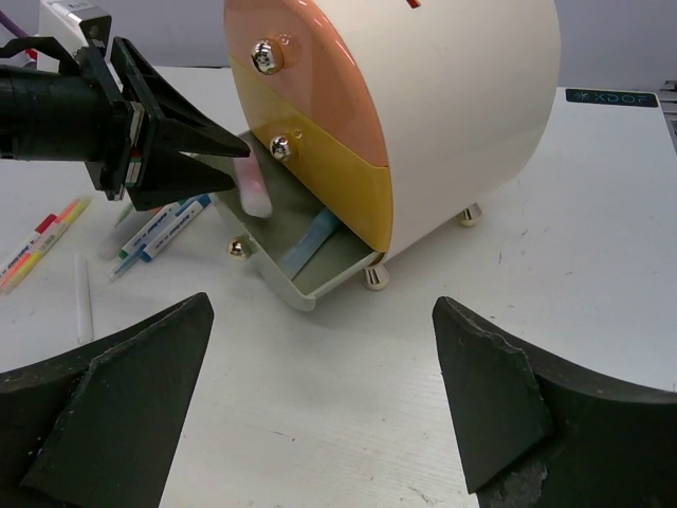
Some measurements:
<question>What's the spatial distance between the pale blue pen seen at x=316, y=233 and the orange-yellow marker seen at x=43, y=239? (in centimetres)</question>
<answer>34.1 centimetres</answer>
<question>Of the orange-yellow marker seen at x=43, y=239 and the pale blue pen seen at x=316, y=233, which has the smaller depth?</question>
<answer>The pale blue pen</answer>
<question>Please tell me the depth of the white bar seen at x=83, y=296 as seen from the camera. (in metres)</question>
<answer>0.434 metres</answer>
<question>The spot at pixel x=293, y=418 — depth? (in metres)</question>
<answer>0.337 metres</answer>
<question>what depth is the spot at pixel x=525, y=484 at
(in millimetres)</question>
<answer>81 millimetres</answer>
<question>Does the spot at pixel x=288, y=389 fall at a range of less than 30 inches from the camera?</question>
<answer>Yes</answer>
